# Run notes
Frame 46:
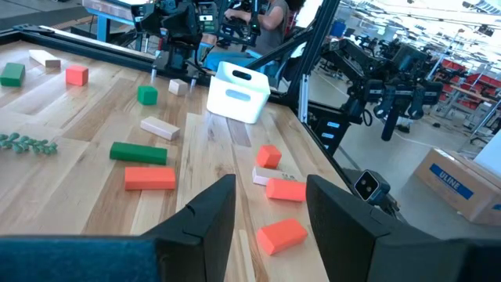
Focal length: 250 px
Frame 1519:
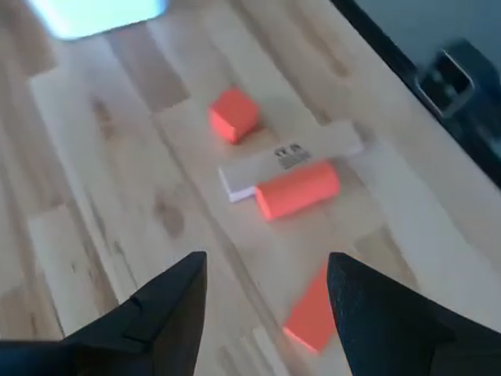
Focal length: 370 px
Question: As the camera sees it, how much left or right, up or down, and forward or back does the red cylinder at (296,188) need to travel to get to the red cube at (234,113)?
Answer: Left: 1.9 inches, up: 2.4 inches, forward: 0.8 inches

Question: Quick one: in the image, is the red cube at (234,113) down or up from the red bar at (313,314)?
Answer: Up

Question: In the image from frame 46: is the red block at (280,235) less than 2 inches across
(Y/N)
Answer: Y

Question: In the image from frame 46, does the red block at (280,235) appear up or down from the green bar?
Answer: Down

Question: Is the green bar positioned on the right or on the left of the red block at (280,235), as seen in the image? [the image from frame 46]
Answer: Left

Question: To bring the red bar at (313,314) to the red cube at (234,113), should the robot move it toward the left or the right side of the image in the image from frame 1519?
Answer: Left

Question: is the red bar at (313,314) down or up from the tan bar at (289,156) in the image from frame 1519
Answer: Down

